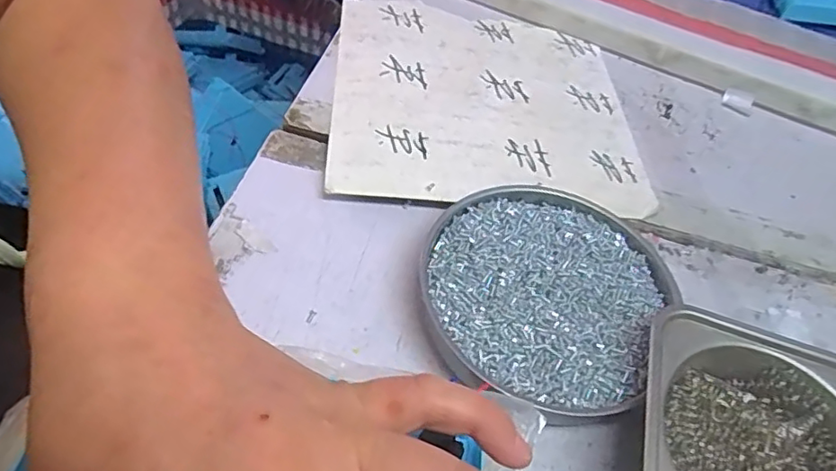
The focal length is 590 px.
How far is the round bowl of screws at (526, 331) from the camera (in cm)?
31.5
